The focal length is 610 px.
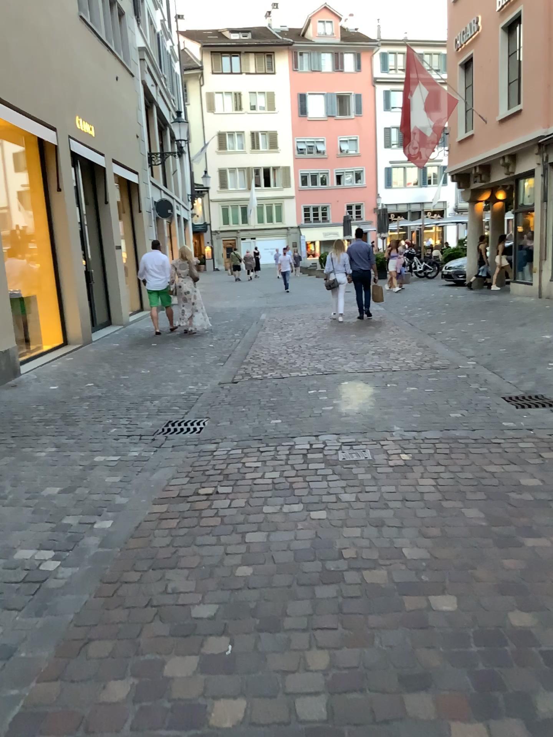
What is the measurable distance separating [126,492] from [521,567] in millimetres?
2234

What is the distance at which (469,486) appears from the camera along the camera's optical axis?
132 inches

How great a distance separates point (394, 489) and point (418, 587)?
1018mm

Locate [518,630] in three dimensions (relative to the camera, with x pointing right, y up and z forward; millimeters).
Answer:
(832, -925, 2088)

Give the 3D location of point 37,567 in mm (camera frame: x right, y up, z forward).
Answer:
(-1105, -961, 2834)

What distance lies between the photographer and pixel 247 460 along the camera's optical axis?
13.4 feet

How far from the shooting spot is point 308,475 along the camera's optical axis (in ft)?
12.2

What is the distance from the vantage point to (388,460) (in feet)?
12.7

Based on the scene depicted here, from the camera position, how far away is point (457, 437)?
14.0ft

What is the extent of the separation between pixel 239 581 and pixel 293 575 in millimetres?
230

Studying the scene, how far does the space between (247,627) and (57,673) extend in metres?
0.66

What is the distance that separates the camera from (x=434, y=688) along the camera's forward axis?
183cm

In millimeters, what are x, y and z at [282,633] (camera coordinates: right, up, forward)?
(25, -972, 2170)

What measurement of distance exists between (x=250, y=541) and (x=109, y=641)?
2.82 feet

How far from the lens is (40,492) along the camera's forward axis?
3.71 metres

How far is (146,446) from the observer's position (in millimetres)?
4512

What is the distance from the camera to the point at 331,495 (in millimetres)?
3383
